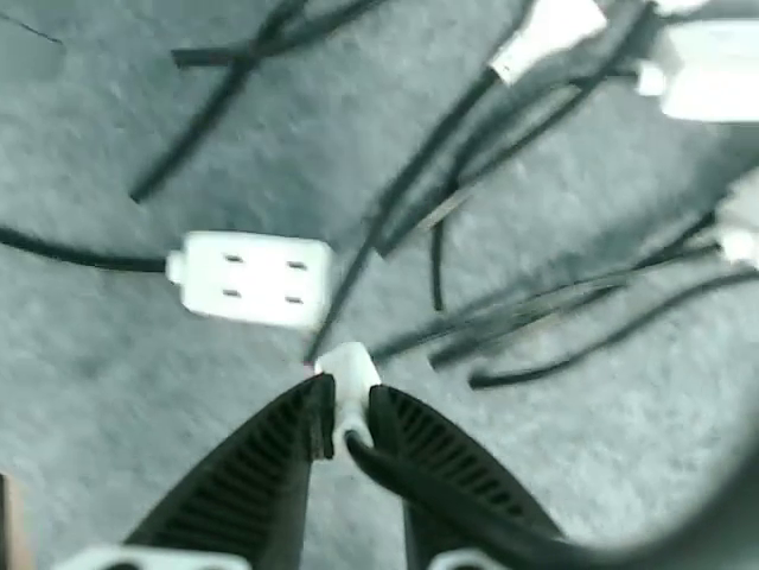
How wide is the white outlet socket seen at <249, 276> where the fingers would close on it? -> 33 millimeters
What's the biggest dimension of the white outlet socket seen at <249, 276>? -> 62 millimeters
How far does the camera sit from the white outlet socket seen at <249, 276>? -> 193 millimeters
